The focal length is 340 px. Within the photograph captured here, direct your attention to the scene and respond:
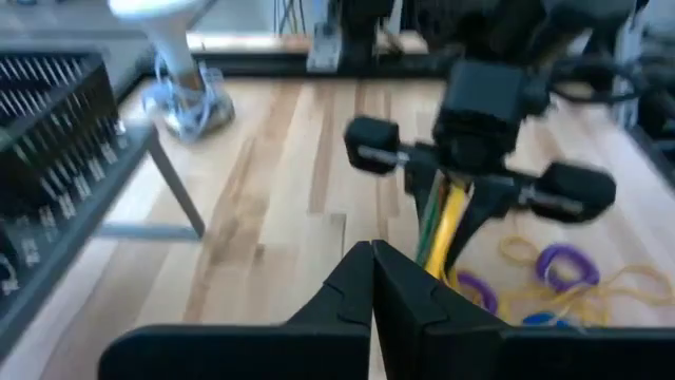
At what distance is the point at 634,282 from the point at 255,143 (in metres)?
0.439

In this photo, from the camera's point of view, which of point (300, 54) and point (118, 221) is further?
point (300, 54)

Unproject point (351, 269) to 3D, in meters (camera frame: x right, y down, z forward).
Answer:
(0.003, 0.018, 0.082)

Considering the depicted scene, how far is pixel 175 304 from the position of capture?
0.307m

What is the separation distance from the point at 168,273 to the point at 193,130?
0.703ft

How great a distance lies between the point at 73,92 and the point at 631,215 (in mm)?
503

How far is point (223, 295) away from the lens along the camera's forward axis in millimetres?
312

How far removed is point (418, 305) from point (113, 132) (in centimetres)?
26.3

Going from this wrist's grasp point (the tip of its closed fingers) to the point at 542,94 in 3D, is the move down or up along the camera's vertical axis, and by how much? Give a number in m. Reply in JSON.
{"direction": "up", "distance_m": 0.077}

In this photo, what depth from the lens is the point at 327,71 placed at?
1.868 feet

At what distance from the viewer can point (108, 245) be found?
35.3cm

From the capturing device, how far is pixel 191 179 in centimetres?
41.7

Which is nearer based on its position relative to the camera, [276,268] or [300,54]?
[276,268]

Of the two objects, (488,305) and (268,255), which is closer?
(488,305)

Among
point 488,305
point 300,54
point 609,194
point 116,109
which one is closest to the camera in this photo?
point 609,194

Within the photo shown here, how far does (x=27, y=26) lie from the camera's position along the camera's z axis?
9.400ft

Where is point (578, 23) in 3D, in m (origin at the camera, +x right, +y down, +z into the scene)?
(0.144, -0.103, 0.204)

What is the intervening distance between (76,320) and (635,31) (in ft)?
2.439

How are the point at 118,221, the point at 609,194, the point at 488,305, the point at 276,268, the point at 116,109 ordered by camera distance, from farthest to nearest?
the point at 118,221 > the point at 276,268 > the point at 488,305 > the point at 116,109 > the point at 609,194

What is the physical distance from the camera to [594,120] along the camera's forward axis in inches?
18.78

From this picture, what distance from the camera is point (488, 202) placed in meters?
0.232

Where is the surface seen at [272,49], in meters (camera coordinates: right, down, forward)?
(-0.124, -0.265, 0.623)

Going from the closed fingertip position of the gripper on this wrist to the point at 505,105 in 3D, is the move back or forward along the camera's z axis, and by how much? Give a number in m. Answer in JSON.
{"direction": "forward", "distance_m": 0.089}

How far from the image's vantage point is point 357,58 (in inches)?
21.27

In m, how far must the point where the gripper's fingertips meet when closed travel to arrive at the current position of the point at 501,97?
0.145

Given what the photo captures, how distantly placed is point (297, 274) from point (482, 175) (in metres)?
0.186

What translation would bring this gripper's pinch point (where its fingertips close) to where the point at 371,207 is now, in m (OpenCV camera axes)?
(0.025, -0.004, 0.270)
